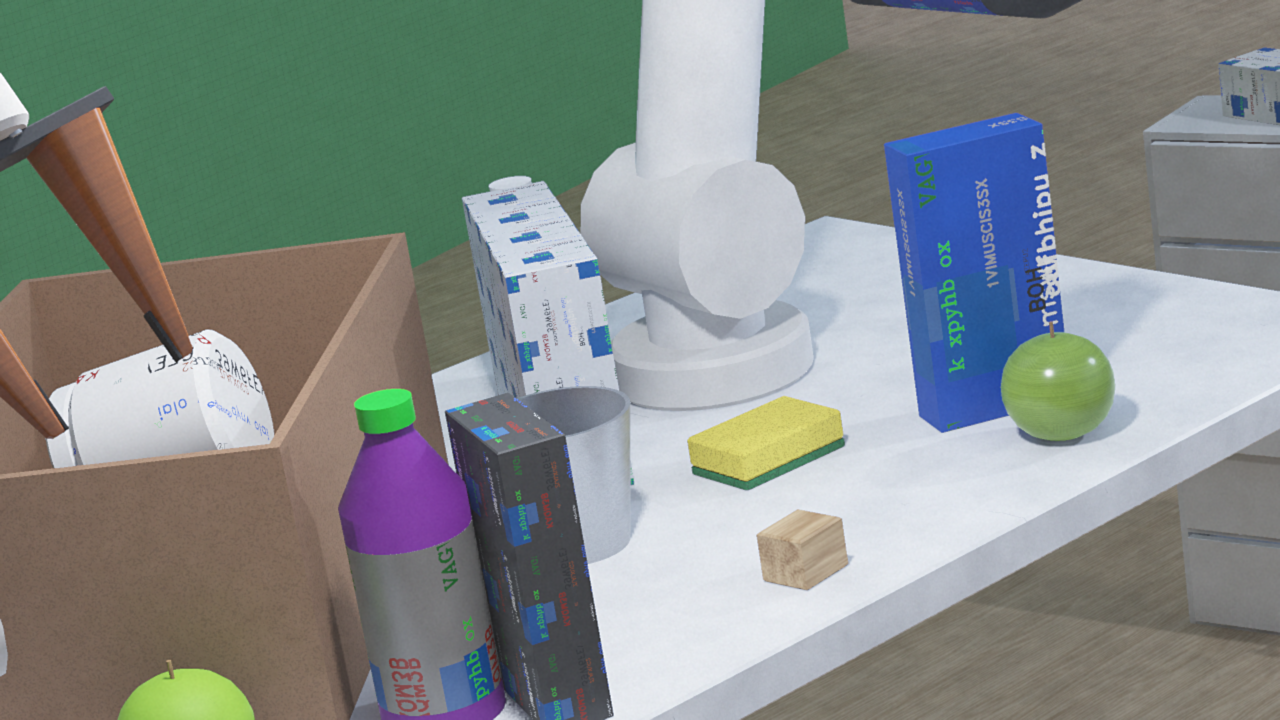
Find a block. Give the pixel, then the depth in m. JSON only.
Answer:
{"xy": [802, 549], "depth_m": 1.517}

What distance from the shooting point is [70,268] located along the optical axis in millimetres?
4776

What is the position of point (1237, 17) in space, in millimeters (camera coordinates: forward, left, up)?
(6468, -1441, 826)

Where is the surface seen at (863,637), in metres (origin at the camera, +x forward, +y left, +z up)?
(1.503, -0.125, -0.155)

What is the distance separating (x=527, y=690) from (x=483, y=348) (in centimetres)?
353.6

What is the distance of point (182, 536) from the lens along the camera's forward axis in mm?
1405

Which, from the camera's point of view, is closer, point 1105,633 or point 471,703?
point 471,703

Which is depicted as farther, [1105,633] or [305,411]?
[1105,633]

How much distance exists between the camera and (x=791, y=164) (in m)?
5.83

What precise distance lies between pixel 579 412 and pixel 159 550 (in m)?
0.33

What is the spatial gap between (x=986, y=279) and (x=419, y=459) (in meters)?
0.47

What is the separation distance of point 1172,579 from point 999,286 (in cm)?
193.7

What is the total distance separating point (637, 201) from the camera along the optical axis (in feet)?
6.00

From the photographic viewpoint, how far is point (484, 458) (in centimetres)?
137.5

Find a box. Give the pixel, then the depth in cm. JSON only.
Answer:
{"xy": [532, 558], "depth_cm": 137.2}

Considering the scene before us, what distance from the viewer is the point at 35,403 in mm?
893

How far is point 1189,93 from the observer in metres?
5.87

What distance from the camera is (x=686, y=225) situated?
5.862 ft

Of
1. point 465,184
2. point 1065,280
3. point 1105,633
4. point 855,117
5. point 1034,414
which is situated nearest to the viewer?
point 1034,414
